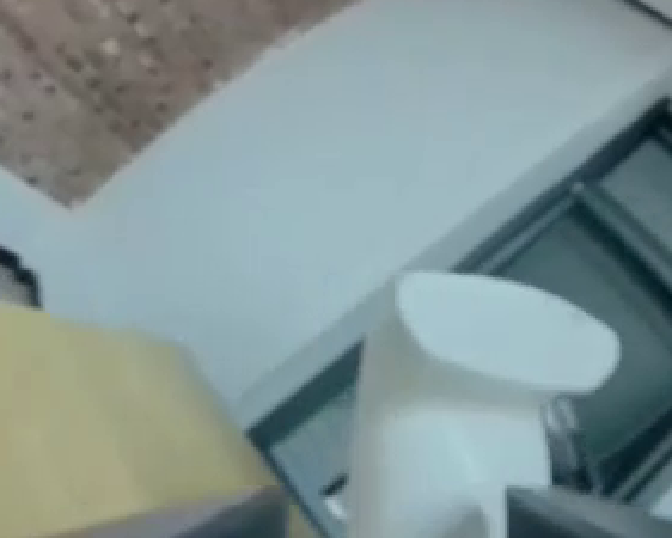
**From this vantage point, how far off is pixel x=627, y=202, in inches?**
Approximately 47.2 inches.

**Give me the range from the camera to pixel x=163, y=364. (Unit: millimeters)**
Approximately 550 millimeters.

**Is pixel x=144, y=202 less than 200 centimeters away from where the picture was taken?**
Yep.

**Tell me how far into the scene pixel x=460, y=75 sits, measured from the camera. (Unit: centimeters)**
Approximately 109.6 centimeters.

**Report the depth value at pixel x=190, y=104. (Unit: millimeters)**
Approximately 1416 millimeters.

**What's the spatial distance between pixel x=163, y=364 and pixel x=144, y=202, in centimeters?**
Approximately 93.5 centimeters.

